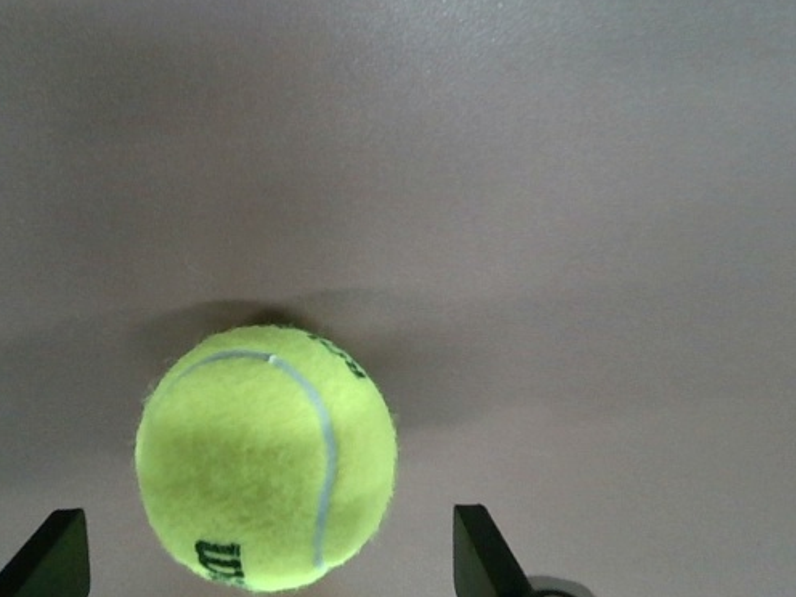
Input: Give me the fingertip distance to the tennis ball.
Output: 36 mm.
